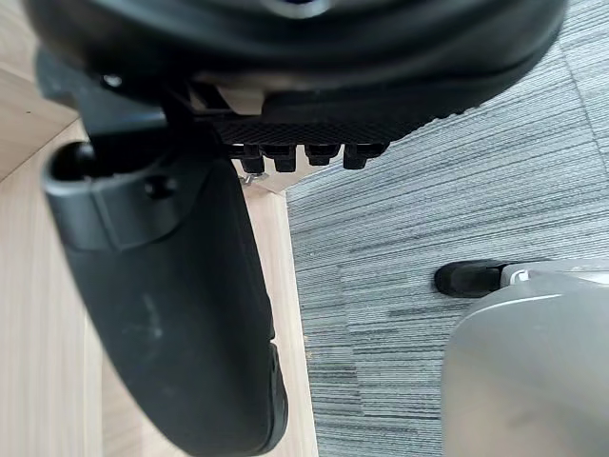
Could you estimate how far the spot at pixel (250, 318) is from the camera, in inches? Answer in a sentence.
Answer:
From where the picture was taken, the spot at pixel (250, 318) is about 3.3 inches away.
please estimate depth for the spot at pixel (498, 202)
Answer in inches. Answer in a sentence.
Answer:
The spot at pixel (498, 202) sits 20.9 inches from the camera.
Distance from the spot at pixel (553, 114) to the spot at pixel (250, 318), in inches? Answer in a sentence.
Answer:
The spot at pixel (250, 318) and the spot at pixel (553, 114) are 25.8 inches apart.
